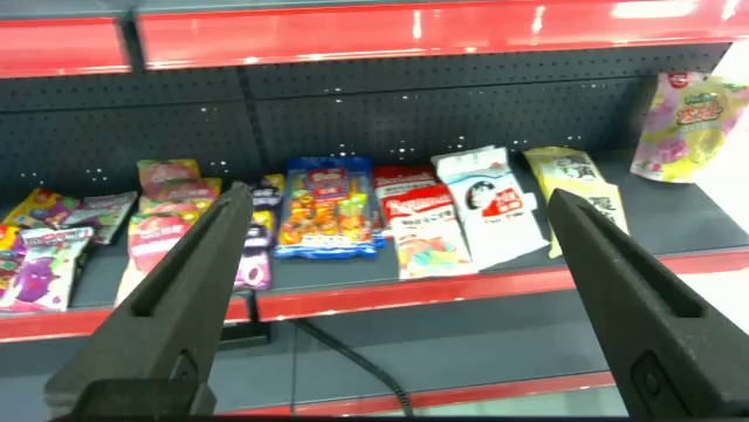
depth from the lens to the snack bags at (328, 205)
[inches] 26.2 in
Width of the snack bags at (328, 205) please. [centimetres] 16.2 cm
